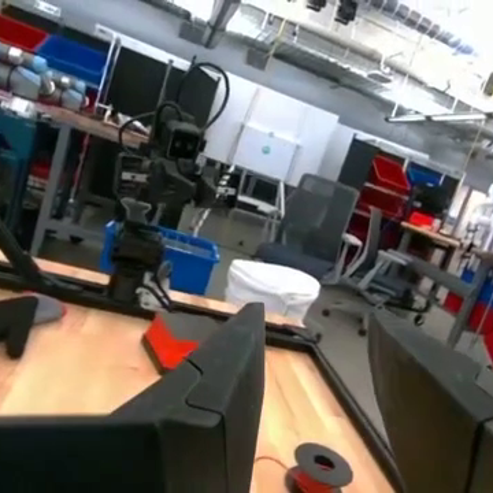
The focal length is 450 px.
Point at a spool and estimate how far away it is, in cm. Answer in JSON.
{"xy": [310, 471], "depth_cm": 45.8}
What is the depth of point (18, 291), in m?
0.699
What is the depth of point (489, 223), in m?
3.347
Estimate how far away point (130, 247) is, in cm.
72.5
